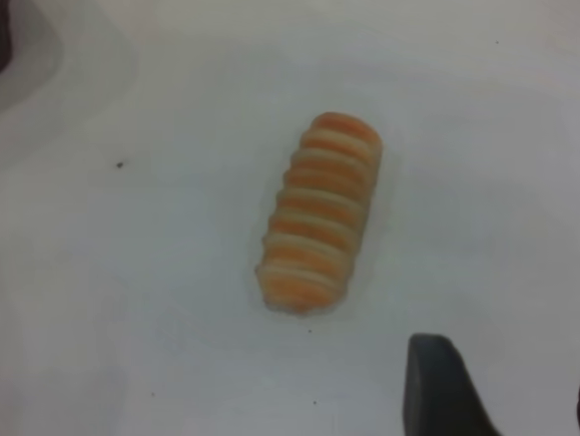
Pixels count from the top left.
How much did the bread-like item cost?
I can't tell its price from the photo.
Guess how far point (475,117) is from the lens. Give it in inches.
18.6
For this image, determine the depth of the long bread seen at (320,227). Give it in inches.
15.4
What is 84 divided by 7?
84 divided by 7 is 12.
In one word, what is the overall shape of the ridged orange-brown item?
Oblong
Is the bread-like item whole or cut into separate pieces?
It is whole, in a single piece.
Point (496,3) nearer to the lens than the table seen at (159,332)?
No
